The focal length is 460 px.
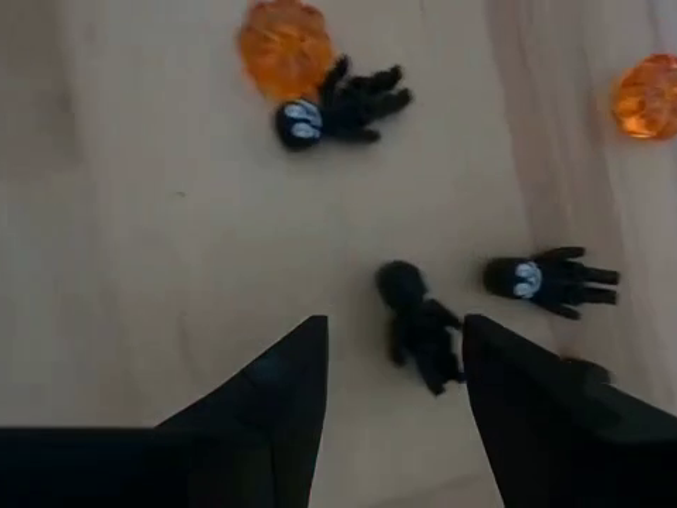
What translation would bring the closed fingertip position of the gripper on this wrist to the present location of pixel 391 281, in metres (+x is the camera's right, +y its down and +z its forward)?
(0.000, -0.012, 0.006)

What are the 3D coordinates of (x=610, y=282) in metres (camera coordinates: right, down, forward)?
(0.074, 0.008, 0.123)

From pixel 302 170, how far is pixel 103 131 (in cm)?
5.0

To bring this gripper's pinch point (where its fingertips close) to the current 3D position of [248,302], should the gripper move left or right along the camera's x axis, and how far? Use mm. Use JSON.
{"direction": "left", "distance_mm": 36}

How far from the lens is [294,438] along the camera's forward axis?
0.072 meters

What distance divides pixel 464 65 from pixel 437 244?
0.163 ft

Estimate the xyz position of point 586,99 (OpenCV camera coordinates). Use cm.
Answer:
(7.1, -4.4, 12.8)

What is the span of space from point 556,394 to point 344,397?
6.5 centimetres

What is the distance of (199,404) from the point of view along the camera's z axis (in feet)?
0.215

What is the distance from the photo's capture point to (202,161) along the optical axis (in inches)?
4.60

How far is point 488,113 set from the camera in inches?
4.93

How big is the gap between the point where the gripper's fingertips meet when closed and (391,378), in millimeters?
20

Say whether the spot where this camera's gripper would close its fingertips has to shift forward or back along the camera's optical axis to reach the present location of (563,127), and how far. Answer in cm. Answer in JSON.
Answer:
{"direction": "forward", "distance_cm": 1.9}

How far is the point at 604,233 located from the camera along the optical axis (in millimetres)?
129

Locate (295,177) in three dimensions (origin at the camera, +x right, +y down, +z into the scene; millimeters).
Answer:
(-11, -20, 119)

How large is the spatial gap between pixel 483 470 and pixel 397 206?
77 millimetres

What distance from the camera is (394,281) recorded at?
11.4 centimetres

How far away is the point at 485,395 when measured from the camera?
9.0cm

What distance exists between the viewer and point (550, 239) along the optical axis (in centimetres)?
12.7

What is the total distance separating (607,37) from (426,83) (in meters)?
0.056

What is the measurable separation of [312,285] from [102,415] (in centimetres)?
6.1

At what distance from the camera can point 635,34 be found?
13.0cm
